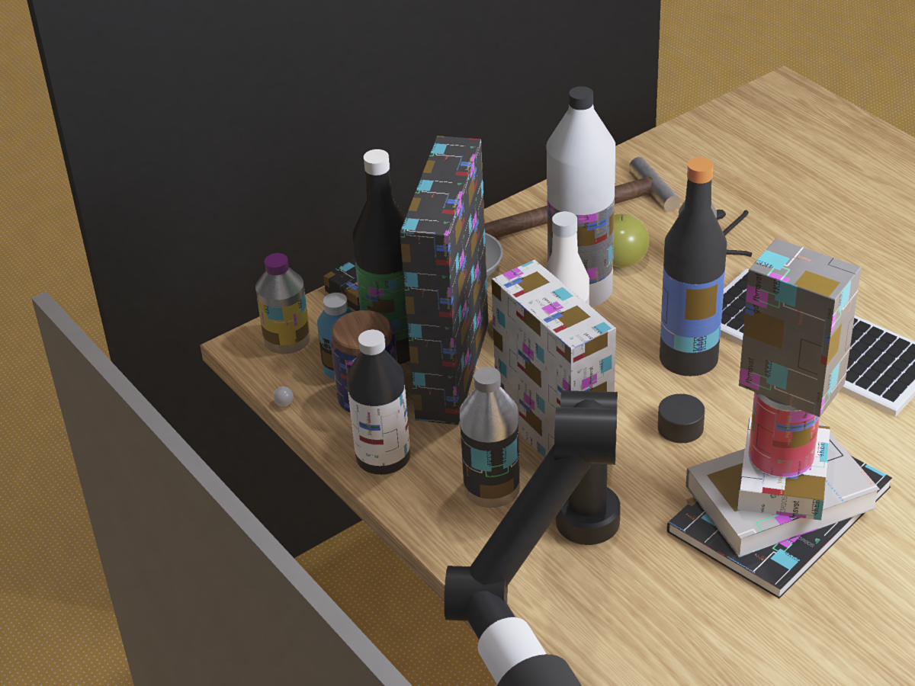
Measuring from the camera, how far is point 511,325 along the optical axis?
6.541 ft

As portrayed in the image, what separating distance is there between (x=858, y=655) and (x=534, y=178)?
1.344 m

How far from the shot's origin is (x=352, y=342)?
2.063 metres

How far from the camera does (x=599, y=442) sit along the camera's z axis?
1691 millimetres

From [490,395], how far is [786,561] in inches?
14.95

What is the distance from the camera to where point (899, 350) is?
215.8 cm

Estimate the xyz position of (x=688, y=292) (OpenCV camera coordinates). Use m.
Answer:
(0.284, -0.062, 2.075)

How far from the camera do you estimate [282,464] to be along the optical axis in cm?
294.4

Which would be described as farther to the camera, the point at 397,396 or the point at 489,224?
the point at 489,224

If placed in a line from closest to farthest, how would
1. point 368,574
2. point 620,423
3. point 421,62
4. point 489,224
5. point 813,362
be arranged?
point 813,362 → point 620,423 → point 489,224 → point 421,62 → point 368,574

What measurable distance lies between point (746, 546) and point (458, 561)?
1.069ft

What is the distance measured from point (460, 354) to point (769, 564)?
0.455 meters

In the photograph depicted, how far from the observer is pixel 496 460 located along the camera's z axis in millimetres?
1951

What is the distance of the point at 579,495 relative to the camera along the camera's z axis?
1.918 m

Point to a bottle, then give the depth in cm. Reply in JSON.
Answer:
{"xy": [378, 407], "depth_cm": 198.0}

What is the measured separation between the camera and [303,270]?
2.736 metres

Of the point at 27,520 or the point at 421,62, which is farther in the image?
the point at 27,520

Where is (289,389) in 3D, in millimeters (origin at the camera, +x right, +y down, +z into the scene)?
(-213, 58, 2146)
